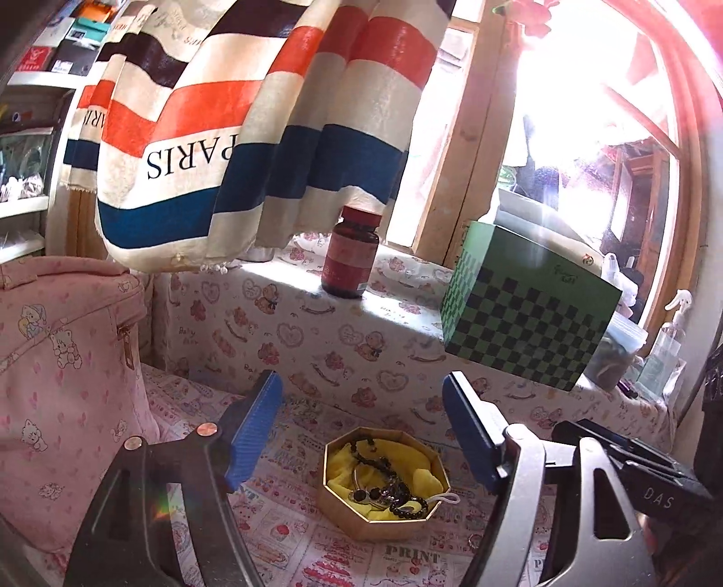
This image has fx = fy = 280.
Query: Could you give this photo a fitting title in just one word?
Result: Windowsill
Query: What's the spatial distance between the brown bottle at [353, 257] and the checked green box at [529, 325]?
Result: The straight-line distance between the brown bottle at [353, 257] and the checked green box at [529, 325] is 20 centimetres.
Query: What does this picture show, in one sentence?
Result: A two-jawed gripper reaches toward an open octagonal box holding dark beaded jewellery on a patterned cloth, with a pink bag, a striped curtain and a sunny window around it.
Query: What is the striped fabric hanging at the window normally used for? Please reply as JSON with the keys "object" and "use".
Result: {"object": "curtain", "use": "covering a window to block light and give privacy"}
